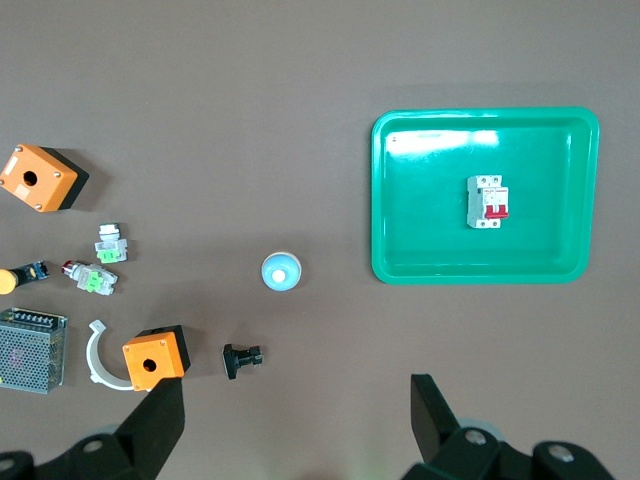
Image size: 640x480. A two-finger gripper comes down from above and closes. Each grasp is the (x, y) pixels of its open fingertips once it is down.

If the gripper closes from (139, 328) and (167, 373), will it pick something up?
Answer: Yes

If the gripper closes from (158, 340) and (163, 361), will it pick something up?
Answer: No

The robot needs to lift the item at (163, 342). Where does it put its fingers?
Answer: [[153, 326], [168, 375]]

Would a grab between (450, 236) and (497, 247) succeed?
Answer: No

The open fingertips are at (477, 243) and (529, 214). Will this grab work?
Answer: No

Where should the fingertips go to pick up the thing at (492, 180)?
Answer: [[463, 200], [511, 206]]

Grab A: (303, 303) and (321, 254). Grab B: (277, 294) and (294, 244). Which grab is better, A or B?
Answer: B

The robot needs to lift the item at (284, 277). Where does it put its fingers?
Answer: [[260, 256], [304, 281]]

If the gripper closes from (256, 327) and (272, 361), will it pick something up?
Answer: No

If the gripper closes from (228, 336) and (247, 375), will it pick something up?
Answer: Yes

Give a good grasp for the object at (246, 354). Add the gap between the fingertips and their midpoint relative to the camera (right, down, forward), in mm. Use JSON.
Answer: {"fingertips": [[220, 342], [266, 365]], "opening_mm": 86, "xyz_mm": [-134, 190, 655]}

